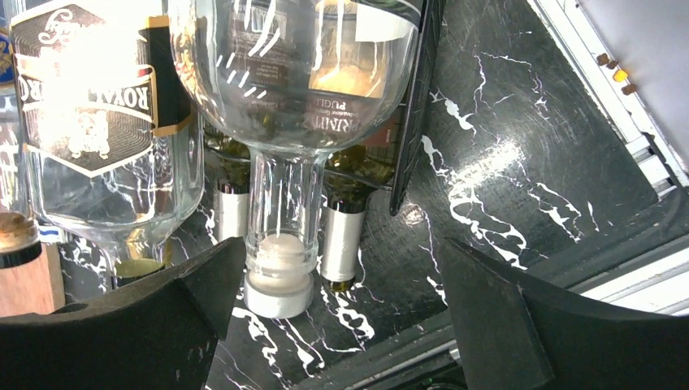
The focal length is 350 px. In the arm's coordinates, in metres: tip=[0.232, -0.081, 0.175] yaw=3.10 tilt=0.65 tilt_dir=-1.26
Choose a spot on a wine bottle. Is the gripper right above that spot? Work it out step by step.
Wine bottle: at (366, 160)
Spot straight below the gripper: (377, 189)
Gap right in the image ≈ -0.006 m
Gap up in the image ≈ 0.021 m
Image right, in the arm's axes = (cos(yaw), sin(yaw)) = (cos(3.10), sin(3.10)) = (-0.999, 0.042)
Image up, in the arm's axes = (-sin(yaw), cos(yaw)) = (-0.042, -0.999)
Move = gap right * image right + gap up * image up = -0.006 * (-0.999, 0.042) + 0.021 * (-0.042, -0.999) = (0.005, -0.021) m
Target = tip + move = (0.232, -0.081) + (0.005, -0.021) = (0.237, -0.102) m
Length of the move = sqrt(0.005^2 + (-0.021)^2) = 0.022 m
Lined up (within 0.02 m)? 0.022 >= 0.02, so no
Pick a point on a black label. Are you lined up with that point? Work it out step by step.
Black label: at (104, 99)
Spot straight below the gripper: (377, 189)
Gap right in the image ≈ -0.100 m
Gap up in the image ≈ 0.059 m
Image right, in the arm's axes = (cos(yaw), sin(yaw)) = (cos(3.10), sin(3.10)) = (-0.999, 0.042)
Image up, in the arm's axes = (-sin(yaw), cos(yaw)) = (-0.042, -0.999)
Move = gap right * image right + gap up * image up = -0.100 * (-0.999, 0.042) + 0.059 * (-0.042, -0.999) = (0.097, -0.063) m
Target = tip + move = (0.232, -0.081) + (0.097, -0.063) = (0.329, -0.144) m
Length of the move = sqrt(0.097^2 + (-0.063)^2) = 0.116 m
Lined up (within 0.02 m)? 0.116 >= 0.02, so no
